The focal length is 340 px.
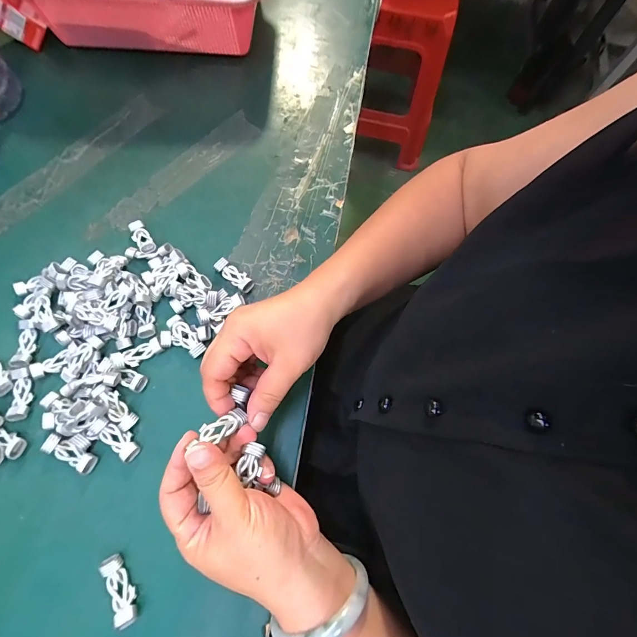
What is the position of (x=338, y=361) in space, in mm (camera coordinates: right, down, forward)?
(21, 47, 377)

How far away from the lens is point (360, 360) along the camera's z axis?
1.239 feet

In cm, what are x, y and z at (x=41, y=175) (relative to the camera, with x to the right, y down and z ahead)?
(-30.8, -15.9, 36.8)

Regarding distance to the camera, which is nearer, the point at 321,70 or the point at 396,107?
the point at 321,70

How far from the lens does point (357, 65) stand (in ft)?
1.472

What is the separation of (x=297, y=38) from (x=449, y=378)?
48.7 cm

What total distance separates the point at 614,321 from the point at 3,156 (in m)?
0.597

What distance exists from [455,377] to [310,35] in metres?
0.494

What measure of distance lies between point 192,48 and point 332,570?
0.565 metres

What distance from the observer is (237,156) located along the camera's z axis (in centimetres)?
39.0

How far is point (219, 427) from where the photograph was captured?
0.768ft

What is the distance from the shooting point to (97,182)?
371mm

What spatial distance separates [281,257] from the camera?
348mm

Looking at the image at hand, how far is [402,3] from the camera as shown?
876mm

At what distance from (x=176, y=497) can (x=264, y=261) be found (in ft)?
0.719

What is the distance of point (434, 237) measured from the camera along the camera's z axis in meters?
0.298

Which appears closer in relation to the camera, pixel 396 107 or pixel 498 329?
pixel 498 329

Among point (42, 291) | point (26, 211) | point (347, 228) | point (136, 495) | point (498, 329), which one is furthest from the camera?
point (347, 228)

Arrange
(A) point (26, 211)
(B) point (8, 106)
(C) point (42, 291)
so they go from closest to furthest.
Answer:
1. (C) point (42, 291)
2. (A) point (26, 211)
3. (B) point (8, 106)

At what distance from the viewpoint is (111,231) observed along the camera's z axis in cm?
35.0

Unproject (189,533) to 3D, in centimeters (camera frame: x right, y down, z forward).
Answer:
(-8.1, 13.4, 21.3)

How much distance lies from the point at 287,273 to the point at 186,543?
9.18 inches

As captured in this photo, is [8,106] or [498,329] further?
[8,106]
